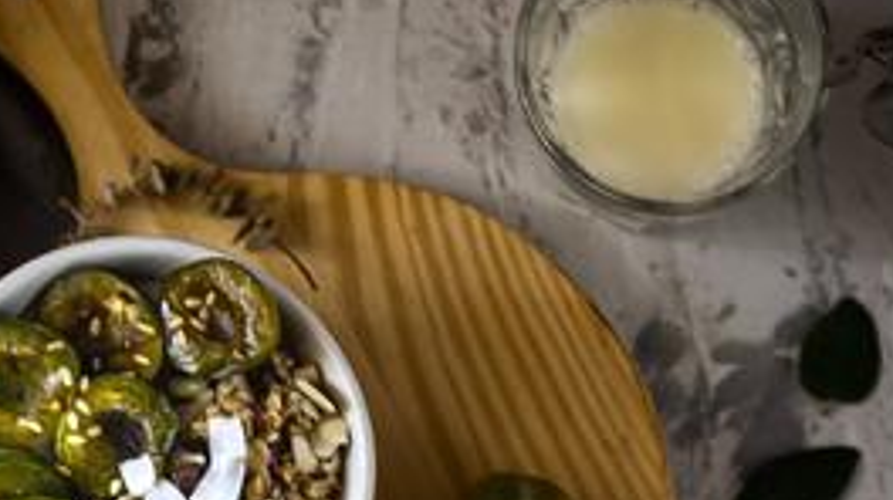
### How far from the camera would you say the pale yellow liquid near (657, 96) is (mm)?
987

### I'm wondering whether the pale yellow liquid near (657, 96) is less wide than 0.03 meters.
Nope.

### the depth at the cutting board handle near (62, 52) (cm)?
98.7

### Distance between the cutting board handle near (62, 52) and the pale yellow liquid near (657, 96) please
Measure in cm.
16.7

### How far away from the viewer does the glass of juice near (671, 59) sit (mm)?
990

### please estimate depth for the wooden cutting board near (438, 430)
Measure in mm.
974

